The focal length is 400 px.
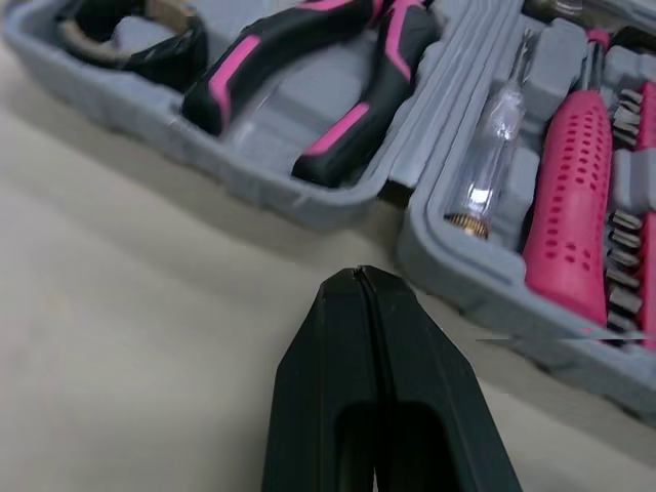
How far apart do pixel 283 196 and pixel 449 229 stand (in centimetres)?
4.1

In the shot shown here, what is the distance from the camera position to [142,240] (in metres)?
0.102

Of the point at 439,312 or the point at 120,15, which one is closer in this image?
the point at 439,312

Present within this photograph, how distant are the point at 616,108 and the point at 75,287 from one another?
19.4 centimetres

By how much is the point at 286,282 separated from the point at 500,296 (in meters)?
0.052

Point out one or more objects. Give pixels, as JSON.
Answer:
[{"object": "clear tester screwdriver", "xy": [490, 169]}]

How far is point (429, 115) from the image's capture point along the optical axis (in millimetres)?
121

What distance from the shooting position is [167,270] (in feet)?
0.324

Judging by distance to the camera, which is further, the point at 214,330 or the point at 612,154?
the point at 612,154

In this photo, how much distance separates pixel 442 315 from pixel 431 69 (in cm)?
8.4

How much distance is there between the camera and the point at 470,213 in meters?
0.109

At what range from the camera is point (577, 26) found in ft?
0.559

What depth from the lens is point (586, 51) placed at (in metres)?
0.163

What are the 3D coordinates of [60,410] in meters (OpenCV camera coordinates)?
(-0.054, 0.033, 0.081)

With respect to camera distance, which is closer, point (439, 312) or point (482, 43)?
point (439, 312)

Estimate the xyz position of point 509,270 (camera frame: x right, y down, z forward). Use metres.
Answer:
(0.044, 0.005, 0.095)

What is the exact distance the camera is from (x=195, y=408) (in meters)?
0.085

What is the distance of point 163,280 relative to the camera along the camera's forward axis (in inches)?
3.84
